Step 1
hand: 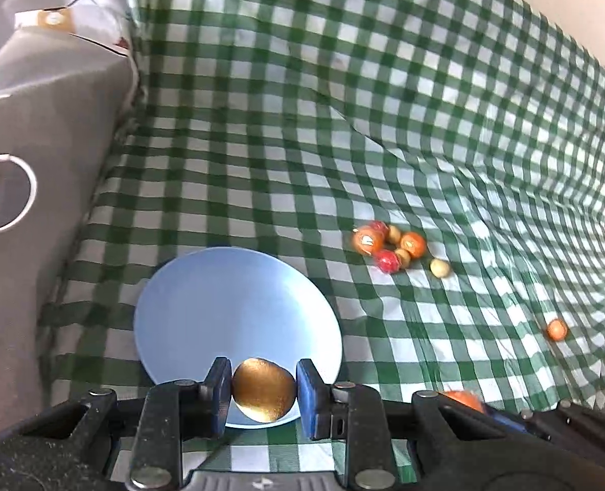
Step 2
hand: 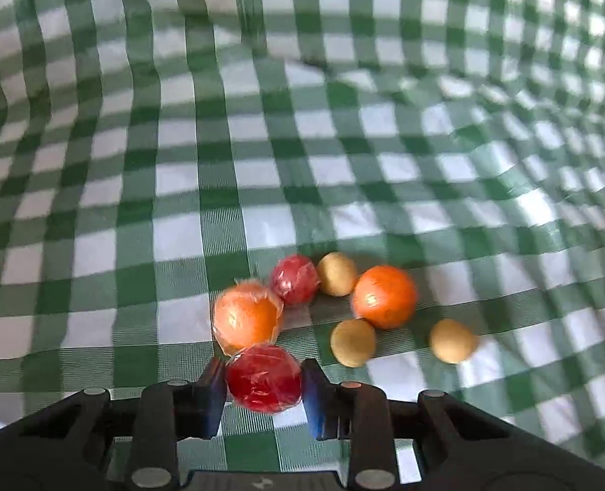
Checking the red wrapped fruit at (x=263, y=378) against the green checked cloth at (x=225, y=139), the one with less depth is the red wrapped fruit.
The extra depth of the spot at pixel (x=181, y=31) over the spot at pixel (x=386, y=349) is 9.6 cm.
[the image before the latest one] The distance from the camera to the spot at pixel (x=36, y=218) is 24.7 cm.
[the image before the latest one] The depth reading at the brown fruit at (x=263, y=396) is 12.4 cm.
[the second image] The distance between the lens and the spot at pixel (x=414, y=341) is 22.3 cm.
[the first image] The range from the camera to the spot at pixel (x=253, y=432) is 29.5 cm.
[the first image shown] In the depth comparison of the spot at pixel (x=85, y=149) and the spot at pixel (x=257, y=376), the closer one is the spot at pixel (x=257, y=376).
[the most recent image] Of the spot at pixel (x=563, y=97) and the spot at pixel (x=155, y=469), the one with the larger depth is the spot at pixel (x=563, y=97).
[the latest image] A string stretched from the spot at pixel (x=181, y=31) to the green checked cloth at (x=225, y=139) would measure 13.1 cm.
